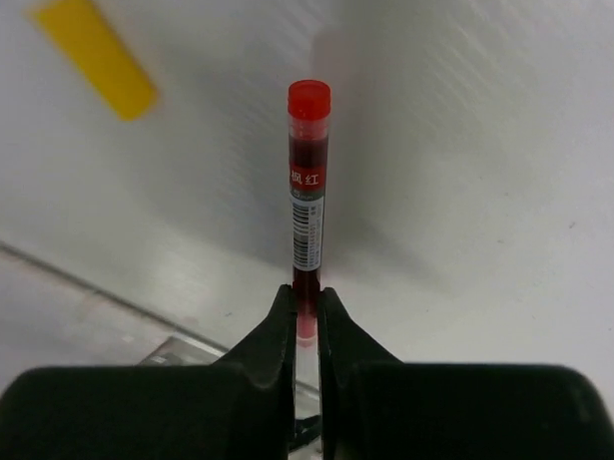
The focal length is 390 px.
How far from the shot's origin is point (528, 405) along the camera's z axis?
31 millimetres

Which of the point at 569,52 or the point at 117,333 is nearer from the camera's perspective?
the point at 569,52

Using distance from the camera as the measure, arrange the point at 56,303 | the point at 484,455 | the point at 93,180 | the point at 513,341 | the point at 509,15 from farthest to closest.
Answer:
1. the point at 56,303
2. the point at 513,341
3. the point at 93,180
4. the point at 509,15
5. the point at 484,455

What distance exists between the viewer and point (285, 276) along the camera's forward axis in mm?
163

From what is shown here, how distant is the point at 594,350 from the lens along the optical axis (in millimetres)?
159

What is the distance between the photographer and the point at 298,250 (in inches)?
4.83

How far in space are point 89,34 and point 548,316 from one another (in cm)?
17.4

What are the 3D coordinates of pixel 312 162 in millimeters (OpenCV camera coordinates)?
(1, -16, 95)

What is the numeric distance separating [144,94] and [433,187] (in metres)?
0.084

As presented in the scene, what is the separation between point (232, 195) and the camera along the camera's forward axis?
13.3 cm

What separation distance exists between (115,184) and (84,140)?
0.061 ft

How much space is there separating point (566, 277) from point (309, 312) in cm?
8.9

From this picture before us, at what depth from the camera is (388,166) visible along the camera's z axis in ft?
0.364

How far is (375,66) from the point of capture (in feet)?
0.298

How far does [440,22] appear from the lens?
0.081 metres

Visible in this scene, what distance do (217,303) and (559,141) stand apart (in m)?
0.155

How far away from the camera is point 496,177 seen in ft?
0.348

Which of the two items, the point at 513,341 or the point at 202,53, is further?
the point at 513,341

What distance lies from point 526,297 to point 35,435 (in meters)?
0.151

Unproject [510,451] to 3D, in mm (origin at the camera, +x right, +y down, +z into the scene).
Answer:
(16, 17, 29)

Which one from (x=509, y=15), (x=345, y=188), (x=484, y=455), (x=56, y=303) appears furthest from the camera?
(x=56, y=303)

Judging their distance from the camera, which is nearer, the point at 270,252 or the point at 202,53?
the point at 202,53

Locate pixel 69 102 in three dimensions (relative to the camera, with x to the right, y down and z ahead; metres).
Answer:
(-0.070, -0.038, 0.117)
